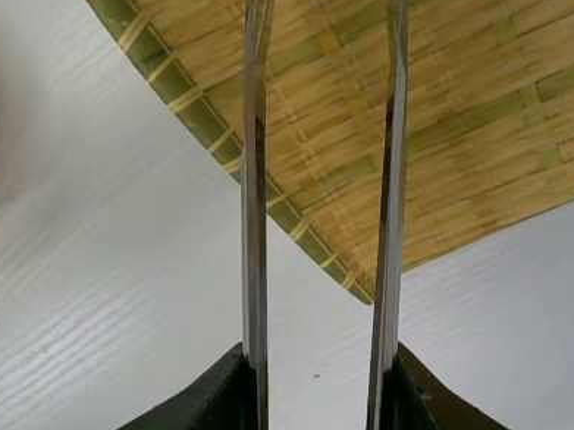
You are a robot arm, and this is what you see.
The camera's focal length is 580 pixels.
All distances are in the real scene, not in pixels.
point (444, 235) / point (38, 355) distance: 0.216 metres.
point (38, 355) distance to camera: 0.299 metres.
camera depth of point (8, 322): 0.292 metres.
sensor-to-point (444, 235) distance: 0.208 metres.
